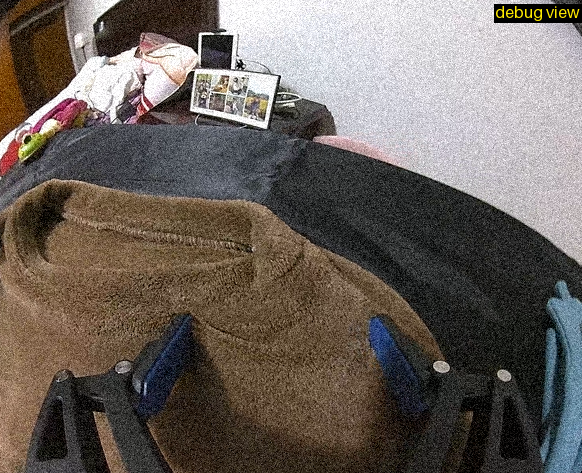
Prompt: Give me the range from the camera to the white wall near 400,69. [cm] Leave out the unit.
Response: 49.5

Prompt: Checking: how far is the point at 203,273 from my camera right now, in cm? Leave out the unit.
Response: 12.1

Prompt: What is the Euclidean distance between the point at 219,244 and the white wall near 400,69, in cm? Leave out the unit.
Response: 67.1

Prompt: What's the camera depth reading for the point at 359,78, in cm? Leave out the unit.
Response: 58.3

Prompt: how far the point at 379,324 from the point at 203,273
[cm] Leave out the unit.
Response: 9.0

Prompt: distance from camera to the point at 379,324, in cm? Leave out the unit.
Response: 9.9

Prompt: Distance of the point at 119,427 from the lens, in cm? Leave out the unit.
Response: 3.7

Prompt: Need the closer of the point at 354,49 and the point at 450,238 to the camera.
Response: point at 450,238

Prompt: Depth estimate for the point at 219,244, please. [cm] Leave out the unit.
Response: 13.4

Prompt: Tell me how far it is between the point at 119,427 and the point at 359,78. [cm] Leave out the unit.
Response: 78.8

